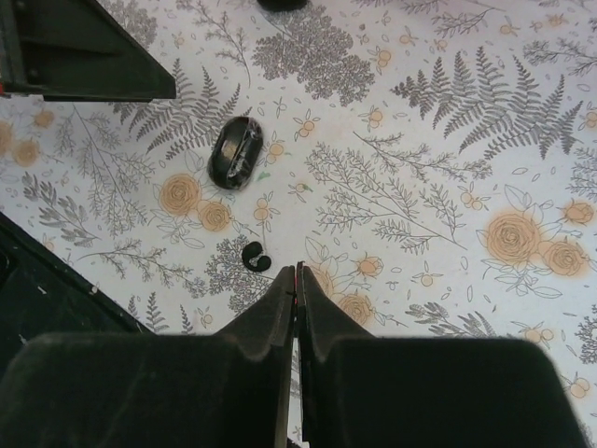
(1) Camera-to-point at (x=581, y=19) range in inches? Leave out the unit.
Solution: 12.5
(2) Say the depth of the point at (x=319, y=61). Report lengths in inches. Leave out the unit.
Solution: 13.5
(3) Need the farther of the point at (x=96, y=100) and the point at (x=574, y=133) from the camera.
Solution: point at (x=574, y=133)
